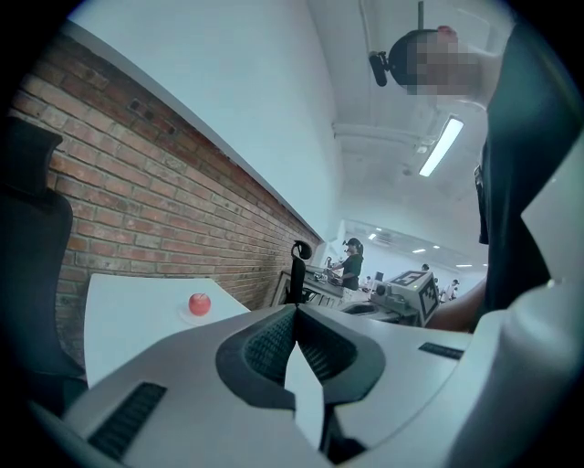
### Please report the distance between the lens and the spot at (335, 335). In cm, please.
The spot at (335, 335) sits about 6.8 cm away.

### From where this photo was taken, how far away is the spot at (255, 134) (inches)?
Around 24.9 in.

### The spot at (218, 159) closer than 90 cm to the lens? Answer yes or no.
yes

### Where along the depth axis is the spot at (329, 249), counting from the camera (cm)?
It's 312.4 cm away.

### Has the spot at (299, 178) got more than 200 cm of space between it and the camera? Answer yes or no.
no

